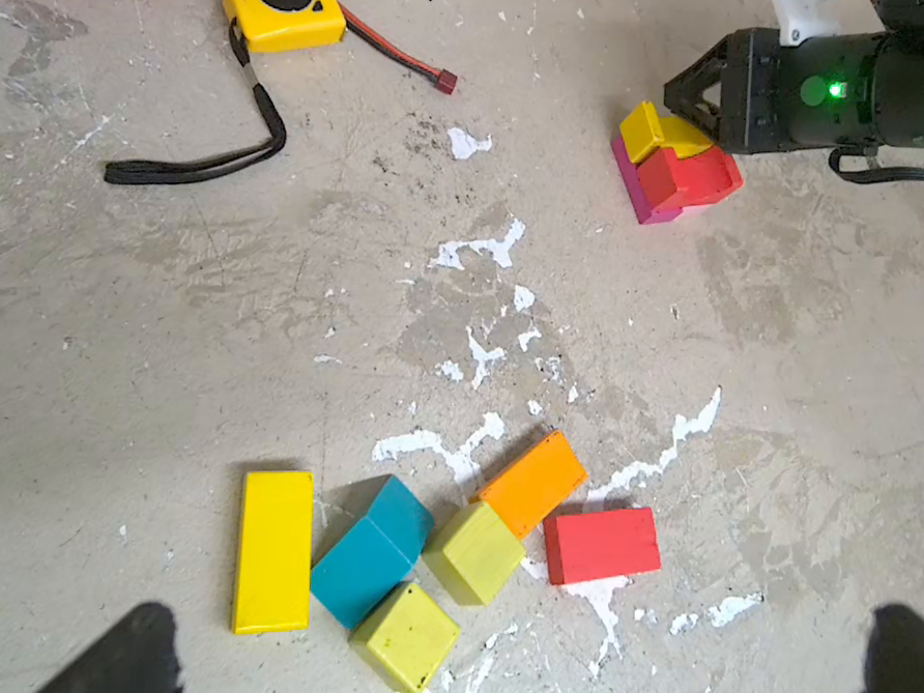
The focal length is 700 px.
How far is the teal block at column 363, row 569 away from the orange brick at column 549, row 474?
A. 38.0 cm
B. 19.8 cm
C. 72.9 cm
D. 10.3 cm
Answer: D.
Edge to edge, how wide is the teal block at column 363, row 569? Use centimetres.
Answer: 3.1 cm.
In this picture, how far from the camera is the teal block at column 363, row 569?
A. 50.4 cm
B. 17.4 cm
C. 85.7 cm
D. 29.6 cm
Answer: D.
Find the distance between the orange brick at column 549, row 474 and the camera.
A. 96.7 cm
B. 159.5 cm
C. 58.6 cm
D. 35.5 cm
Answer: D.
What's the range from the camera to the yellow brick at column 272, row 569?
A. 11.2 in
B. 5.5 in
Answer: A.
